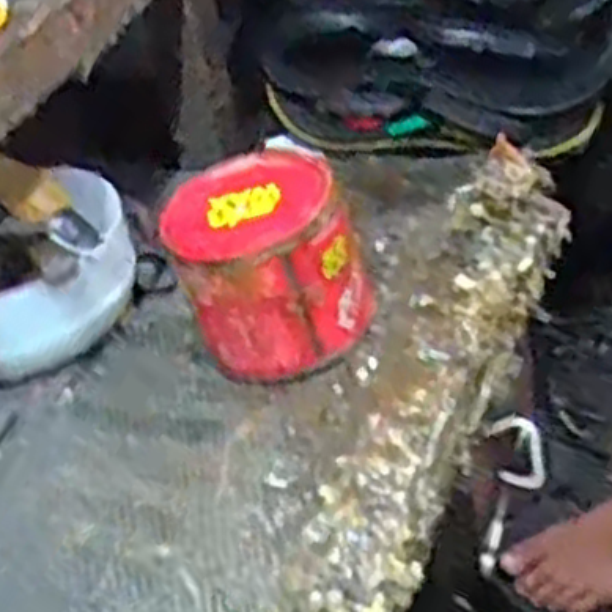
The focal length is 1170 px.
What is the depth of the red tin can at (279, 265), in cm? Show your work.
Endpoints: (228, 159), (318, 370)
True size: about 13.1 cm
Apparent size = sqrt((318 - 228)^2 + (370 - 159)^2) = 229 px
Distance from the camera = focal length * true size / apparent size = 1170 * 13.1 / 229 = 66.9 cm
